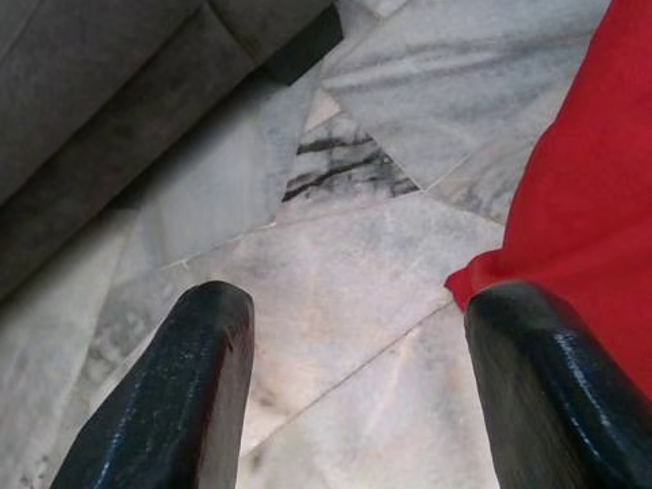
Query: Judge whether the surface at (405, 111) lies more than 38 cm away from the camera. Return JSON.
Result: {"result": true}
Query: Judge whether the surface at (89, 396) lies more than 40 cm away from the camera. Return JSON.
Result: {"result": true}
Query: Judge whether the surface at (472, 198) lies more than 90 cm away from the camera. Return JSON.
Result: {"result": false}
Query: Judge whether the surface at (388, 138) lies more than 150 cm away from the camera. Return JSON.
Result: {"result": false}
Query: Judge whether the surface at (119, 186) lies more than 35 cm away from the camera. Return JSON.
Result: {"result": true}
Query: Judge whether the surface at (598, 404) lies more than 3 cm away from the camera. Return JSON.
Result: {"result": true}
